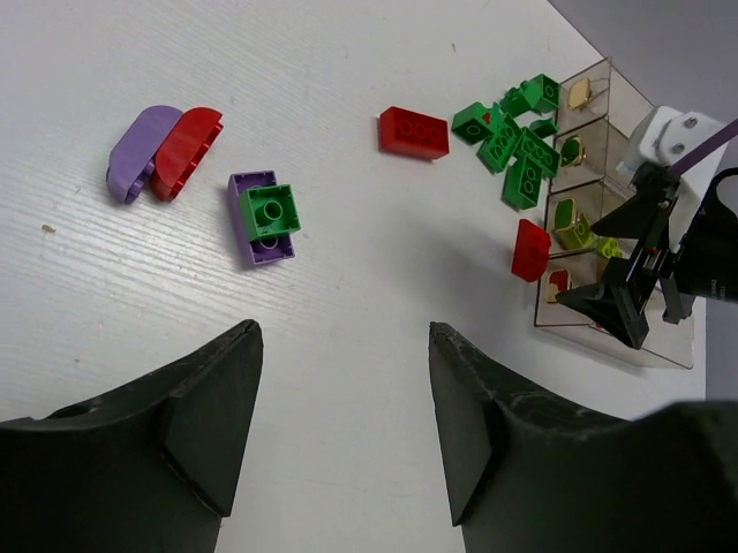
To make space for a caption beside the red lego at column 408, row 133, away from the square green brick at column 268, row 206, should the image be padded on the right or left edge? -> right
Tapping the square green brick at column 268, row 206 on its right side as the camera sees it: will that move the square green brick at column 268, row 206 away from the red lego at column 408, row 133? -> yes
